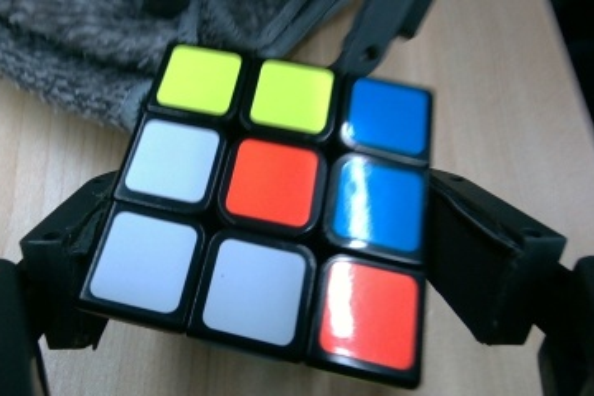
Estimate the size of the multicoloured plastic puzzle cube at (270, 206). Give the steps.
Physical size ≈ 5.1 cm
Edges: (119, 174), (424, 240)
Apparent size = √((424 − 119)² + (240 − 174)²) = 312 px
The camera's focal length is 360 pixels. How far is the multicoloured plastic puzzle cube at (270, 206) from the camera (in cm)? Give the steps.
Distance from the camera = focal length × physical size / apparent size = 360 × 5.1 / 312 = 5.9 cm
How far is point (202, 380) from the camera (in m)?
0.103
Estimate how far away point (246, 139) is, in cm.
6.1
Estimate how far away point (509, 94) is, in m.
0.143
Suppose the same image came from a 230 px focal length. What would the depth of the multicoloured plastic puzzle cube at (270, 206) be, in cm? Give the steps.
Distance from the camera = focal length × physical size / apparent size = 230 × 5.1 / 312 = 3.8 cm
